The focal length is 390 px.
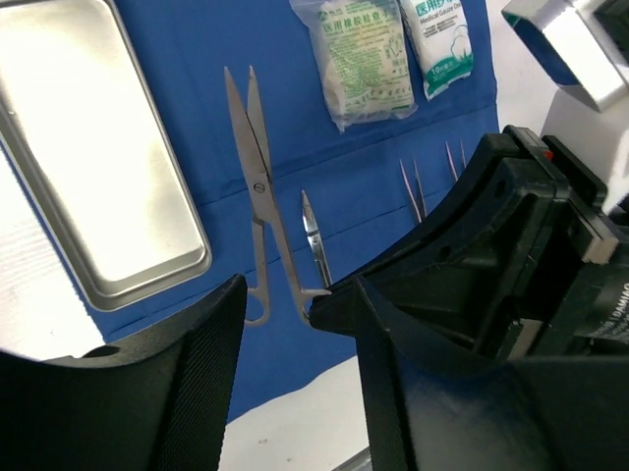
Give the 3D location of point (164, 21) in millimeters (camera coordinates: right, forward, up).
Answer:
(-104, 268, 153)

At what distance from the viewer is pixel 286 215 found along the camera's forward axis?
33.2 centimetres

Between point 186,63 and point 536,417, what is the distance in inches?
12.02

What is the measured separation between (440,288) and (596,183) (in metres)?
0.069

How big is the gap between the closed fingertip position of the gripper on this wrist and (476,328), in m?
0.079

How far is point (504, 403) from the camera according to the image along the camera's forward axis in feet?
0.125

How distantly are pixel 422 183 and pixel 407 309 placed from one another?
232 mm

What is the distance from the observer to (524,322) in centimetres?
14.2

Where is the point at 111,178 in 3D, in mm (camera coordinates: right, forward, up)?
(-145, 276, 43)

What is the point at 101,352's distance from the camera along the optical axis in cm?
7.5

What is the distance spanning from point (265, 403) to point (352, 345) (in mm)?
100

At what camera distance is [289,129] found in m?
0.318

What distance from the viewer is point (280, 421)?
1.231ft

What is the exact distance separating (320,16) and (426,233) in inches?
8.18

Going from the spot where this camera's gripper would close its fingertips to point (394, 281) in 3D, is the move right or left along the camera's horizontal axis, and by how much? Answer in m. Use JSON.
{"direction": "right", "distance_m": 0.042}

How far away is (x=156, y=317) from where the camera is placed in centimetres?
30.6

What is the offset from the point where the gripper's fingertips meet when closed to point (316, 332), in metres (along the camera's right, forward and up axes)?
(0.010, 0.218, -0.072)

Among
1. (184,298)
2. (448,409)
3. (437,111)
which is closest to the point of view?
(448,409)

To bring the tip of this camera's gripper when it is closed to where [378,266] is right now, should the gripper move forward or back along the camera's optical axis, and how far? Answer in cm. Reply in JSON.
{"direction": "forward", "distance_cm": 3.2}

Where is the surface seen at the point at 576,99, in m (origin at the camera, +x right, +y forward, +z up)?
(0.092, 0.132, 0.048)

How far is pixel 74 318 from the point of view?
11.22 inches

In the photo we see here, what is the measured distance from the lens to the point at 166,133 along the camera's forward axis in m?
0.278

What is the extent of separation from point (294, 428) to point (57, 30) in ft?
1.254

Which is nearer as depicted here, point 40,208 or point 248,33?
point 40,208

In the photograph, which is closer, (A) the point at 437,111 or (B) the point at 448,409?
(B) the point at 448,409

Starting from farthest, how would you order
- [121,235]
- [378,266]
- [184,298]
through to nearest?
1. [184,298]
2. [121,235]
3. [378,266]
